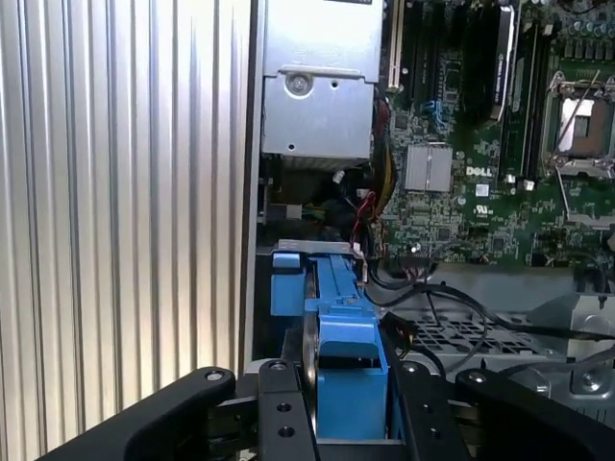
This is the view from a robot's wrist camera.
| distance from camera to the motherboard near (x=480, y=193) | 376 mm |
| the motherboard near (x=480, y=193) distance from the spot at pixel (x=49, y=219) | 435 mm |
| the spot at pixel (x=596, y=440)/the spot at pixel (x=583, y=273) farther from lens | the spot at pixel (x=583, y=273) |
